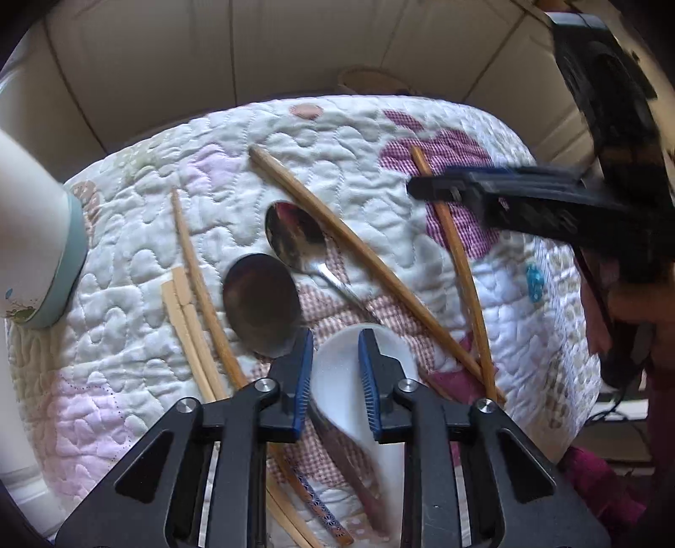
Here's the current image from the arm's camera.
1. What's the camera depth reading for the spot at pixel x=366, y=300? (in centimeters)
14 cm.
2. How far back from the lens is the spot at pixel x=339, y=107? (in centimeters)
17 cm.
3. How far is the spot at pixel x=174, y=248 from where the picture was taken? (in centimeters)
13 cm.
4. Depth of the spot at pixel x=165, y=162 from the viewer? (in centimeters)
14 cm.
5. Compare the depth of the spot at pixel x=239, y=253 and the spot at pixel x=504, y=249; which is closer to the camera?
The spot at pixel x=239, y=253.
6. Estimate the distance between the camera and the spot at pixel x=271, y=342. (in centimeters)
12 cm.
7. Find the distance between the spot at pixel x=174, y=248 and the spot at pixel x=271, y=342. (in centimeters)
8 cm.
